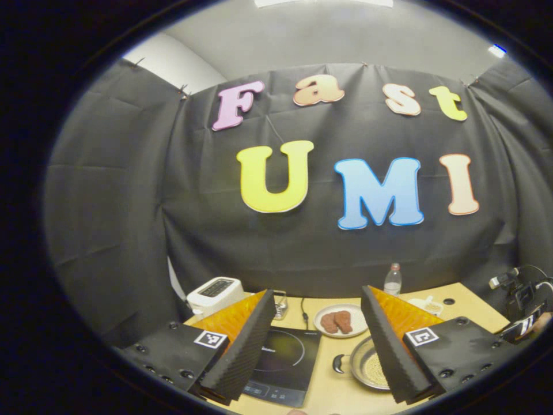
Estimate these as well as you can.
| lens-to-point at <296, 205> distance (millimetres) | 748 |
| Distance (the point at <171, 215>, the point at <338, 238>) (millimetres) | 884 |
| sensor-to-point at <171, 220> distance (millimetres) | 925 |
